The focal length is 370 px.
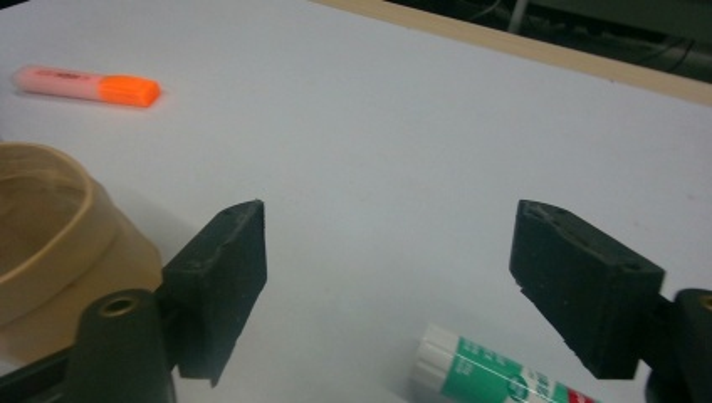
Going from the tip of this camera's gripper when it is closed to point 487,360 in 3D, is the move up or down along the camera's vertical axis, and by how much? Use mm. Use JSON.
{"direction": "down", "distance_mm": 57}

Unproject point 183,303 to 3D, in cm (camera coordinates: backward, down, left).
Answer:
(-6.7, 1.9, 3.1)

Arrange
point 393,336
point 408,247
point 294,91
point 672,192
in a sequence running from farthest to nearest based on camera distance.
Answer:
point 294,91, point 672,192, point 408,247, point 393,336

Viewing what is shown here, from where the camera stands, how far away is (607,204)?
0.23 meters

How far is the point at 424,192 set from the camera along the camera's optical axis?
238mm

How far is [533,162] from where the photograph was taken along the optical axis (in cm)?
25.7

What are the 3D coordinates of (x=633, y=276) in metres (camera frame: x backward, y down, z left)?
(-0.064, 0.013, -0.049)

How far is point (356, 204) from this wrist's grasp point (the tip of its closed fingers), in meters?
0.12

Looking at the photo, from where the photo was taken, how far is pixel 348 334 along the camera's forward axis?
6.96 inches

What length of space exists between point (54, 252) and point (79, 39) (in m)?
0.36

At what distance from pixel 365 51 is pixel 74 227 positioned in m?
0.30

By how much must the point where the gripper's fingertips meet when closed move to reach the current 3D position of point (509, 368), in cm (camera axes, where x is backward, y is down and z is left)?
(-3.0, 5.9, -5.2)

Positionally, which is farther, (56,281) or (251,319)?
(251,319)

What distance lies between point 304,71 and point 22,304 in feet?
0.89

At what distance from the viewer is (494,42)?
0.42 m

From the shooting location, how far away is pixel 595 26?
1580mm

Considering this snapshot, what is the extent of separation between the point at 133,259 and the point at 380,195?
0.14 meters

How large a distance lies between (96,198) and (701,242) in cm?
31.0

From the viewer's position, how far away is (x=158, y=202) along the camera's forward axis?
231 millimetres

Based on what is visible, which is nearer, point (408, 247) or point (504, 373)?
point (504, 373)

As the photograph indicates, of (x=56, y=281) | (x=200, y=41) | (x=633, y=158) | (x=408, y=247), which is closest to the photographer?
(x=56, y=281)

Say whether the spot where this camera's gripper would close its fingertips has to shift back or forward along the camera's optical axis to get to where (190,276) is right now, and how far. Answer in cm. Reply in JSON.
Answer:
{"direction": "back", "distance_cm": 4.7}

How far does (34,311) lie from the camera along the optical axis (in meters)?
0.12

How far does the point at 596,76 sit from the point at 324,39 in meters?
0.28

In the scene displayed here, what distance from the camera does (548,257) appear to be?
0.08 m

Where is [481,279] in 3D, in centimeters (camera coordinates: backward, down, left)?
(-19.7, 4.3, -6.8)

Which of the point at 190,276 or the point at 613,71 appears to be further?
the point at 613,71
